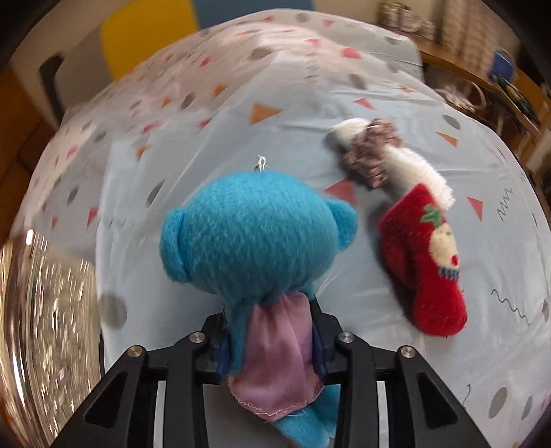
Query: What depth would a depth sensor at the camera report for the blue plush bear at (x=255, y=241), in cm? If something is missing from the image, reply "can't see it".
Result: 7.0 cm
